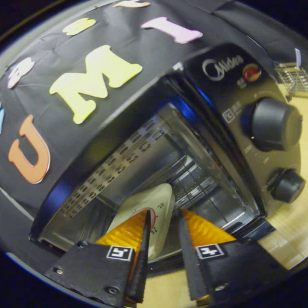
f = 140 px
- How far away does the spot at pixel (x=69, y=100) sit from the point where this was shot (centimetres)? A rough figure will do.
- around 42 centimetres
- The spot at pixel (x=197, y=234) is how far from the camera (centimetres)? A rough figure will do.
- around 8 centimetres
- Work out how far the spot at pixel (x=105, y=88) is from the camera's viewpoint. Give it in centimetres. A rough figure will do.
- around 43 centimetres
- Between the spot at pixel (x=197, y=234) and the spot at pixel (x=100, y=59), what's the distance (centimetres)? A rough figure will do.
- around 65 centimetres
